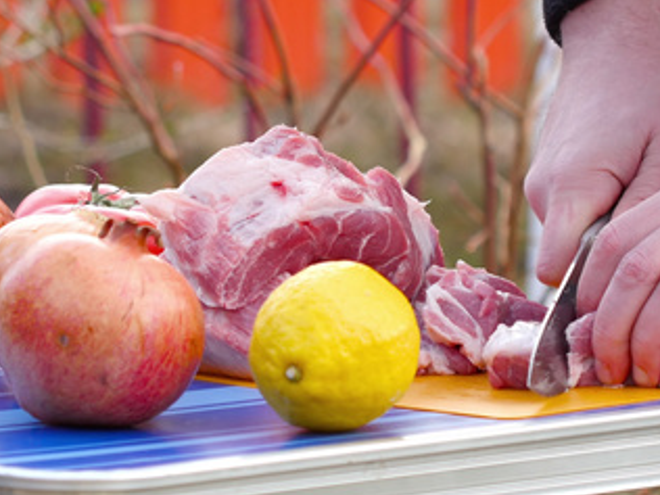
[request] Am I right that the raw meat at pixel (283, 230) is wider than 18 cm? Yes or no?
[reply] No.
[request] I'd like to know the width of the yellow lemon at pixel (335, 347).
[reply] ~7.0 cm.
[request] How far does the yellow lemon at pixel (335, 347) lie from the point of view of this shot?
[reply] ~101.3 cm.
[request] how far away is the yellow lemon at pixel (335, 347) from the raw meat at pixel (283, 230)
[reply] ~15.4 cm.
